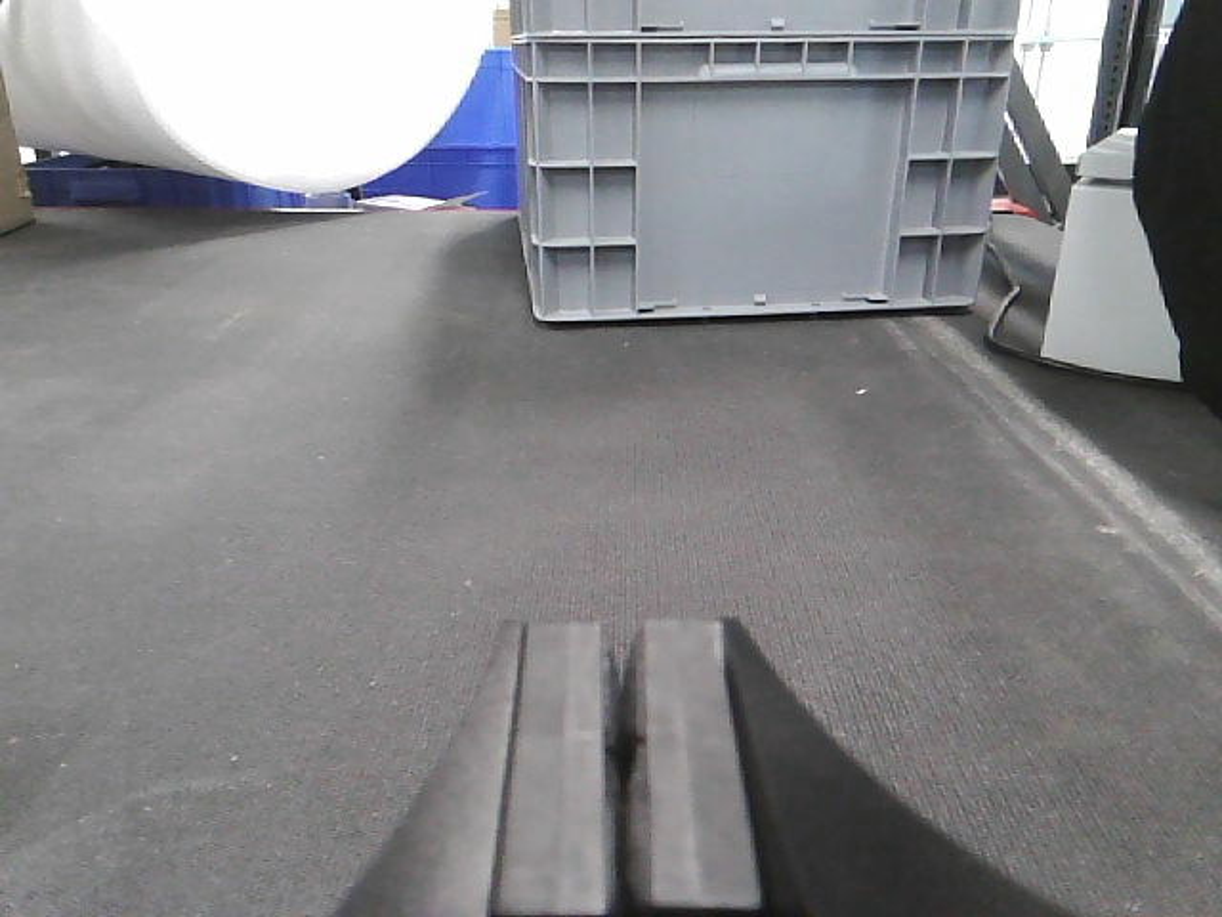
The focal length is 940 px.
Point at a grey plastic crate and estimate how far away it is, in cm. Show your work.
Position in the image: (711, 176)
Edges: (522, 180), (996, 170)
Size in the image = √((996 − 522)² + (180 − 170)²) = 474 px
True size ≈ 39.0 cm
Distance = focal length × true size / size in the image = 940 × 39.0 / 474 = 77.3 cm
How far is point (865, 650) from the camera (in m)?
0.383
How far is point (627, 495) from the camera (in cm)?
51.4
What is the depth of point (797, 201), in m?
0.789
